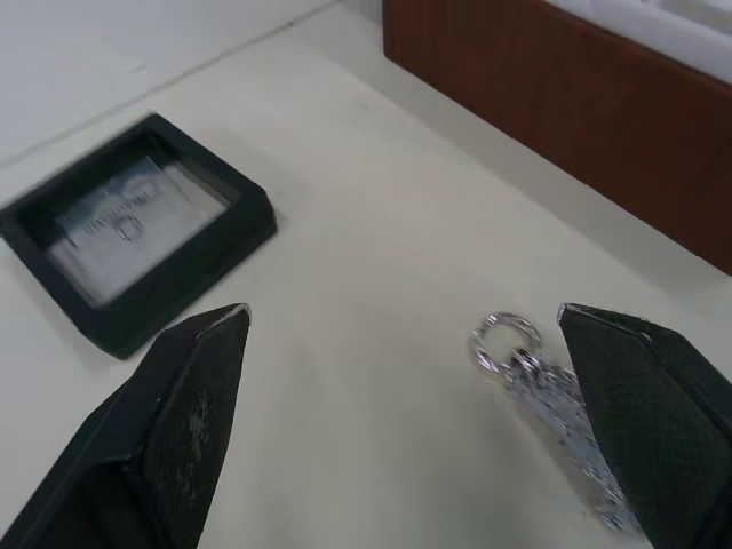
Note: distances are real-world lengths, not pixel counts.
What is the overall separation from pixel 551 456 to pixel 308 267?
96mm

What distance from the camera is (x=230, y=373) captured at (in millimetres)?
87

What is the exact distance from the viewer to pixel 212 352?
0.078 meters

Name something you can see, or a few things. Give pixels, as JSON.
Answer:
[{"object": "chain", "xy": [550, 392]}]

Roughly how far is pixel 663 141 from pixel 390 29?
0.120 metres

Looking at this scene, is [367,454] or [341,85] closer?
[367,454]

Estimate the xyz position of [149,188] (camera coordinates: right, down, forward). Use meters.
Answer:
(-0.084, -0.032, 0.173)

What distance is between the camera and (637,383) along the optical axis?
73 mm

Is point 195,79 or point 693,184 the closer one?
point 693,184

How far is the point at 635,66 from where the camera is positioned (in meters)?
0.125

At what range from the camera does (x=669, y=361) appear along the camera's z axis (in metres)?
0.067

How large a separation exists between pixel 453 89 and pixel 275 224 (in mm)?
93

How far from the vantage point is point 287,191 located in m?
0.181

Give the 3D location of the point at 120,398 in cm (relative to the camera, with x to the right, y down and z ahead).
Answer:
(-3.4, 1.8, 6.2)

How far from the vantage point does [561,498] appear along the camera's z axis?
0.112 meters

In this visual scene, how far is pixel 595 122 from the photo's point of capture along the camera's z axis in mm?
145
